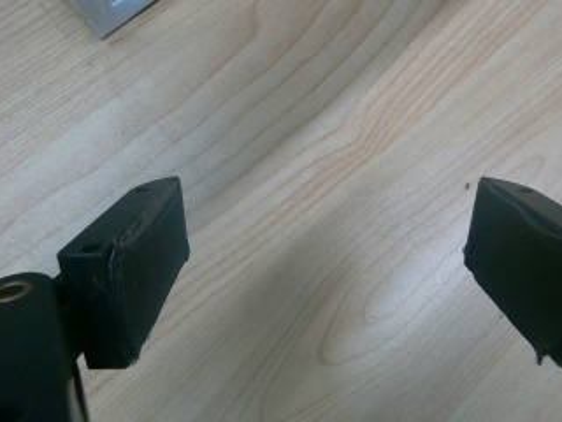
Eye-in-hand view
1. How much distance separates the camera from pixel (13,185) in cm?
Estimated at 15 cm.
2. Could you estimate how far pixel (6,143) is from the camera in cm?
Depth: 15 cm.
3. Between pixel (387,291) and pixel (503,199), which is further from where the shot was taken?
I think pixel (387,291).
